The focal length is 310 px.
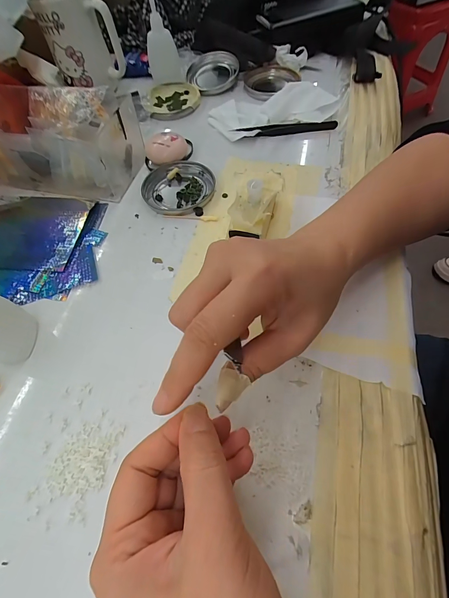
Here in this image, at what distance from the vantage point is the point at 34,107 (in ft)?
1.13

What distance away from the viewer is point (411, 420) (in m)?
0.20

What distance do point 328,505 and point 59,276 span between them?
0.28 metres

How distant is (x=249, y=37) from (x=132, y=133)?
0.23 m

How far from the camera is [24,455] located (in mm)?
211

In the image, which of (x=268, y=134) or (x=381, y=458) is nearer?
(x=381, y=458)

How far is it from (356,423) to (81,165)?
0.33 m

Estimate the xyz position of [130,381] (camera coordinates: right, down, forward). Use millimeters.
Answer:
(-72, 63, 235)

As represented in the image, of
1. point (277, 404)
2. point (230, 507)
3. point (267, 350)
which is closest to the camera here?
point (230, 507)

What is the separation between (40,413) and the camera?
22.6cm

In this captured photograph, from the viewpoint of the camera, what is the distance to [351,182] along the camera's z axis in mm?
326

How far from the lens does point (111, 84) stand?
0.44 meters

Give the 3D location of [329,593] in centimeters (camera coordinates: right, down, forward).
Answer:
(5.7, 15.9, 16.5)

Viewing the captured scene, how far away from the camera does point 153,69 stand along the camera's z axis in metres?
0.46

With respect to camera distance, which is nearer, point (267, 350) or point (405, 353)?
point (267, 350)

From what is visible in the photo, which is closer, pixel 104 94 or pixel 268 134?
pixel 104 94

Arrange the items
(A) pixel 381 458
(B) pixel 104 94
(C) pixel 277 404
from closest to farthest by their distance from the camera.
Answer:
1. (A) pixel 381 458
2. (C) pixel 277 404
3. (B) pixel 104 94

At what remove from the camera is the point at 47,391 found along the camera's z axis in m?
0.23

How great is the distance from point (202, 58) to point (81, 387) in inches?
19.39

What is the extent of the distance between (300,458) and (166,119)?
1.412 ft

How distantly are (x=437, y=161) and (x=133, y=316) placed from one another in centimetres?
28.8

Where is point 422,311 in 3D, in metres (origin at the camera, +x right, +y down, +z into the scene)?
(0.751, 0.049, 1.169)

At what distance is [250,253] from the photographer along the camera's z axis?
6.06 inches
